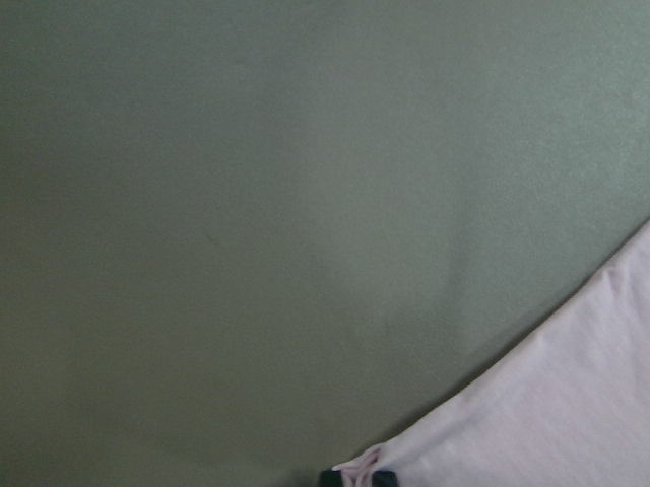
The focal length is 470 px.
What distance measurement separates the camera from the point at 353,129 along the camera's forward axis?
0.175m

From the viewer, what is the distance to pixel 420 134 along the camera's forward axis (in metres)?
0.175

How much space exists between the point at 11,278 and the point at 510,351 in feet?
0.587

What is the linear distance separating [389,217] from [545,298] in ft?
0.208

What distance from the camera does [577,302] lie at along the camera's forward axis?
0.168 meters

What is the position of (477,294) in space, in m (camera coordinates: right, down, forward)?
(0.055, 0.017, 0.169)

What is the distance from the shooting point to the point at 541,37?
17.9 centimetres

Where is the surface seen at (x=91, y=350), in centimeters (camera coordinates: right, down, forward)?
(-8.2, 3.7, 16.6)

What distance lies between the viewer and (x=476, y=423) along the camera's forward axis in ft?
0.539

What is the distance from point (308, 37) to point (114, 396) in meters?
0.148

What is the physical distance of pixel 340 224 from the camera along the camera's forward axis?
0.171m

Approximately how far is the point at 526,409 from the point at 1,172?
8.12 inches

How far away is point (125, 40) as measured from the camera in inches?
6.97

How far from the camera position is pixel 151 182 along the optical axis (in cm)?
17.2

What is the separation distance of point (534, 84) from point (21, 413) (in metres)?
0.220

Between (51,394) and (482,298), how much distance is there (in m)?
0.155

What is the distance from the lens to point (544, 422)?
0.164m

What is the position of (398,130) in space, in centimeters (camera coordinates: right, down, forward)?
(2.7, -4.3, 17.5)
